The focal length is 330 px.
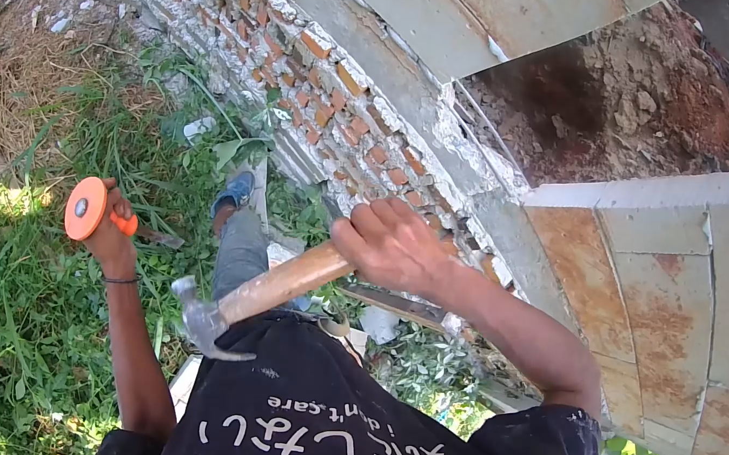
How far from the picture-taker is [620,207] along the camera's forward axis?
388mm

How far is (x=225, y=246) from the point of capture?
65.8cm

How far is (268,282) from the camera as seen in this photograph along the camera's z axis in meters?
0.284

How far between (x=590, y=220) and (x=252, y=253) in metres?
0.644

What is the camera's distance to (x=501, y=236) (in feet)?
2.235

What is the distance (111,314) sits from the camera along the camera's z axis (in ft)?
0.980

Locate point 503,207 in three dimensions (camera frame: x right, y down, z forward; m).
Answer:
(0.280, -0.045, 0.630)

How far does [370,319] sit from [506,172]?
3.776 feet

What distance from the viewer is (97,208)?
27.2 centimetres

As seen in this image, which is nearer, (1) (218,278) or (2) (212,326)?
(2) (212,326)

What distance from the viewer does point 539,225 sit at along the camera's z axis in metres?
0.580

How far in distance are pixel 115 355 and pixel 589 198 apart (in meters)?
0.716

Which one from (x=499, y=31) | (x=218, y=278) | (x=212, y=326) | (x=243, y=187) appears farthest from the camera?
(x=243, y=187)

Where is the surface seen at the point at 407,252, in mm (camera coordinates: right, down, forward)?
(39, 23, 299)

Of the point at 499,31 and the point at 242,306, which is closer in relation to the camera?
the point at 242,306

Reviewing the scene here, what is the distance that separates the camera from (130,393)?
0.908 feet

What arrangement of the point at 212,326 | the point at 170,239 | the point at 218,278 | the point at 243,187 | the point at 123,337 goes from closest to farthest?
the point at 212,326
the point at 123,337
the point at 170,239
the point at 218,278
the point at 243,187

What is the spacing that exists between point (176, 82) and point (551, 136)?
4.926ft

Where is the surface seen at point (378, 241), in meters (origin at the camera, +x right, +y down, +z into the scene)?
(0.012, 0.012, 0.291)

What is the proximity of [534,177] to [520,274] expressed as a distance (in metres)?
0.367

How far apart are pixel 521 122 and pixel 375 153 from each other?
1.874 feet

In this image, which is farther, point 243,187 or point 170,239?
point 243,187

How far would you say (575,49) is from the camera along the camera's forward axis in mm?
694
